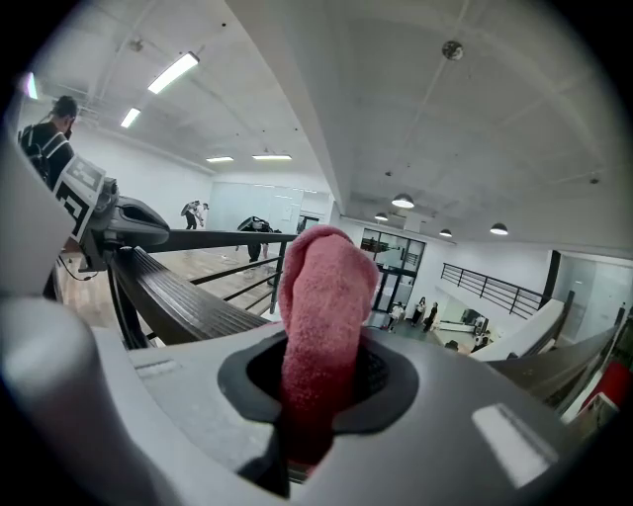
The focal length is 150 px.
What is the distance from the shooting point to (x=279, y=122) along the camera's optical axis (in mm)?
2961

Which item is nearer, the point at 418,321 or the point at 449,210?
the point at 449,210

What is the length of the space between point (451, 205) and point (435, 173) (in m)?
2.177

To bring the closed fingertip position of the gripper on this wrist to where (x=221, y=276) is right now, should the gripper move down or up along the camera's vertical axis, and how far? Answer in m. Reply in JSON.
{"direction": "down", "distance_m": 0.094}

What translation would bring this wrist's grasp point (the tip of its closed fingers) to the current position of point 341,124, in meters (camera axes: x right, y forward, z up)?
(0.321, 1.756, 1.937)

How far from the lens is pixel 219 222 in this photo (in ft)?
16.757

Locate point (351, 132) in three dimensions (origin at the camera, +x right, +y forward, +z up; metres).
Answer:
(0.707, 2.904, 2.668)

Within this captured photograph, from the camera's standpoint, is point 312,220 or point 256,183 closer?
point 256,183

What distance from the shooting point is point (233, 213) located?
16.359ft

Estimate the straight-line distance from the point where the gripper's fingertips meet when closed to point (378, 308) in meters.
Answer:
8.671

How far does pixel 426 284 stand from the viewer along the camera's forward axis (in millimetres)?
6685

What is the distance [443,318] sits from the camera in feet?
20.965

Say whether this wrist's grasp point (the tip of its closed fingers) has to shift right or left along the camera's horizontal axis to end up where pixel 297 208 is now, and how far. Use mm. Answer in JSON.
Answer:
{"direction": "left", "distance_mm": 742}

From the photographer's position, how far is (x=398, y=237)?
7078mm

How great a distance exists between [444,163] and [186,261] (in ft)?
20.562

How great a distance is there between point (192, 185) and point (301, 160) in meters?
4.253

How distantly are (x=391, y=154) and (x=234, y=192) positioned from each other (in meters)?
5.340

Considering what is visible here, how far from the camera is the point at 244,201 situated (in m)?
4.909

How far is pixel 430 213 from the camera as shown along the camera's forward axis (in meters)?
5.670

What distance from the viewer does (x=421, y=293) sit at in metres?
6.748

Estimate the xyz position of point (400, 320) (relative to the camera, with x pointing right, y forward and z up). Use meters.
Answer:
(4.100, 6.771, -3.750)

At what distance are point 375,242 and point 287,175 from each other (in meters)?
5.163

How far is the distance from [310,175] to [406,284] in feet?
23.019

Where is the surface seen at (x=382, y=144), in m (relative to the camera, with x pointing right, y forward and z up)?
(1.479, 3.030, 2.505)

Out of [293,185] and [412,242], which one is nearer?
[293,185]
